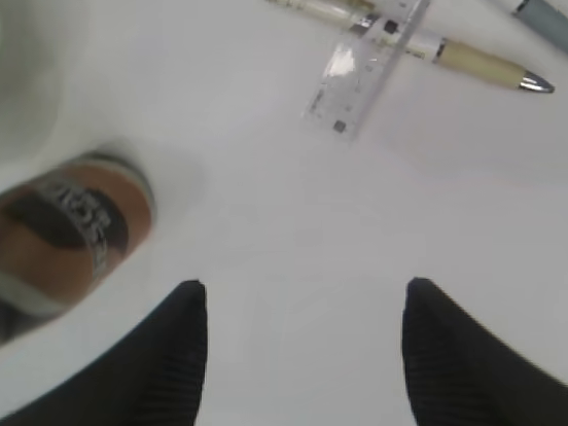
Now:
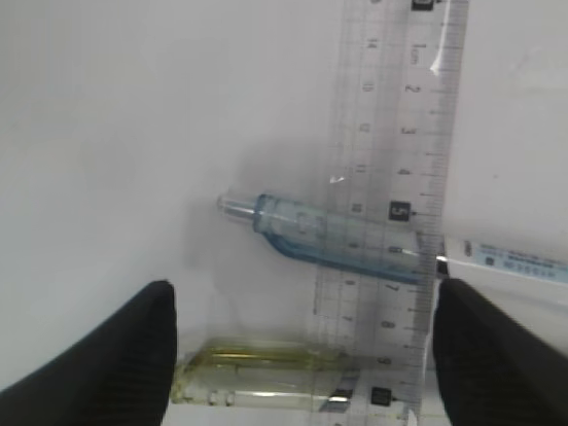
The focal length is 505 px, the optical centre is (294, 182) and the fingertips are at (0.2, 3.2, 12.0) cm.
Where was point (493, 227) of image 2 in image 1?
out of view
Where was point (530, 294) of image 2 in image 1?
out of view
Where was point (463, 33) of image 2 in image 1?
out of view
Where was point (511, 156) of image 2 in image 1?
out of view
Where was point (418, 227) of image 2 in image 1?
out of view
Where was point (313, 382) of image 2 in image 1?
[352, 12]
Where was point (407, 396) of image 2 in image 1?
[404, 31]
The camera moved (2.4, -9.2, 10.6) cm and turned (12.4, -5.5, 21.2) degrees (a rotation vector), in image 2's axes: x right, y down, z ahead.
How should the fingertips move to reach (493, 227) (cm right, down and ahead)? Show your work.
Match in image 1: out of view, so can't triangulate
Estimated depth ≈ 13.1 cm
Right of the camera = (x - centre x) × depth / focal length = (493 - 294) × 13.1 / 505 = 5.2 cm
Down from the camera = (y - centre y) × depth / focal length = (227 - 182) × 13.1 / 505 = 1.2 cm
Offset = (right, down, depth) - fingertips = (5.2, 1.2, 13.1) - (0.2, 3.2, 12.0) = (5.0, -2.0, 1.1) cm
Between the fingers? no
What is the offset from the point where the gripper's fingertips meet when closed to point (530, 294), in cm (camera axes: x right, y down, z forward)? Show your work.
Match in image 1: out of view, so can't triangulate
Estimated depth ≈ 12.6 cm
Right of the camera = (x - centre x) × depth / focal length = (530 - 294) × 12.6 / 505 = 5.9 cm
Down from the camera = (y - centre y) × depth / focal length = (294 - 182) × 12.6 / 505 = 2.8 cm
Offset = (right, down, depth) - fingertips = (5.9, 2.8, 12.6) - (0.2, 3.2, 12.0) = (5.7, -0.4, 0.6) cm
Between the fingers? no
